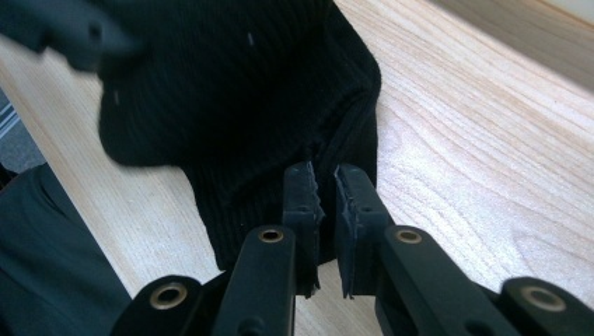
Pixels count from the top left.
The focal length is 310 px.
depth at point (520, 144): 0.117 metres
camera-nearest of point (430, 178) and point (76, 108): point (430, 178)
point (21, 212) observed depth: 0.225 metres
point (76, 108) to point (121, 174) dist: 0.056 metres
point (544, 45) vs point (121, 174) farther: point (121, 174)
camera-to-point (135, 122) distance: 0.090 metres
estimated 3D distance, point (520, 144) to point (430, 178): 0.036 metres
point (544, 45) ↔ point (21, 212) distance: 0.333 metres
